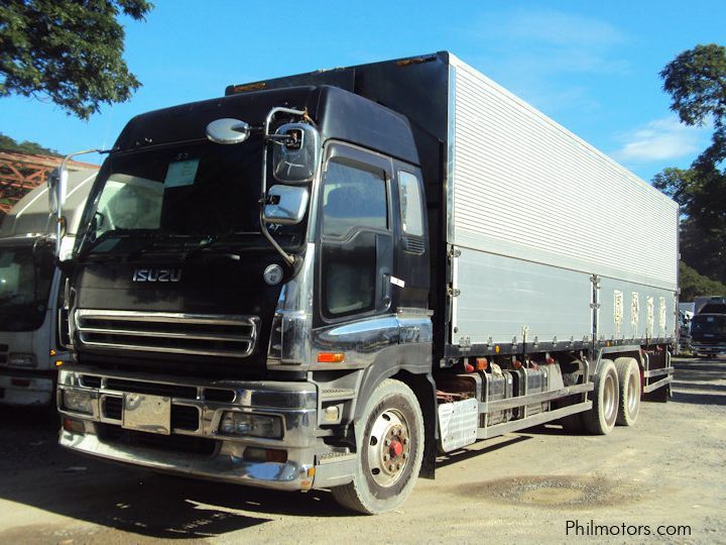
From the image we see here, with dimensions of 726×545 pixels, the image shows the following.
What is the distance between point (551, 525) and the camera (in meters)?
5.40

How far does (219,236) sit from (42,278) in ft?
18.2

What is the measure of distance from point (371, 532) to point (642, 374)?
8.25 m

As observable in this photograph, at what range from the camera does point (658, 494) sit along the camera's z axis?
6461 millimetres

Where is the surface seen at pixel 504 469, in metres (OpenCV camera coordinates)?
(1.50, 2.09, 7.41)

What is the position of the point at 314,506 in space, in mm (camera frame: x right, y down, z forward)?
(-401, 1913, 5723)

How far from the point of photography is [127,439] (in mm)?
5066

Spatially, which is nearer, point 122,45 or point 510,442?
point 510,442

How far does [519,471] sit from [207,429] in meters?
3.98

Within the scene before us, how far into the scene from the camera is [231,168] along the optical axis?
16.4 feet

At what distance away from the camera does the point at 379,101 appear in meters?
6.49

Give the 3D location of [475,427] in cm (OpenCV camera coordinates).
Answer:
(107, 147, 661)

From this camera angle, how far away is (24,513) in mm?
5398

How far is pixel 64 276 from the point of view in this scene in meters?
5.61

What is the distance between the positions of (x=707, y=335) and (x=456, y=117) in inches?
1127

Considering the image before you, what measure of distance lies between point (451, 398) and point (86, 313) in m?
3.31

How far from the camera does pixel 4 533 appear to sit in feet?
16.1

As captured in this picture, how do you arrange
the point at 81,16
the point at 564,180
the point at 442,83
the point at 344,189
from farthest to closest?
the point at 81,16 > the point at 564,180 > the point at 442,83 > the point at 344,189

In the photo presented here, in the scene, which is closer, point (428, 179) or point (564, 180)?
point (428, 179)

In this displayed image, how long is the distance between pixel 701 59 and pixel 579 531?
82.1 ft

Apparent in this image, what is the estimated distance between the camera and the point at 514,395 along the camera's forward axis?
7629mm

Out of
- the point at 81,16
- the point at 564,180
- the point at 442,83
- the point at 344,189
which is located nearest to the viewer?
the point at 344,189

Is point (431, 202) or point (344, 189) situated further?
point (431, 202)
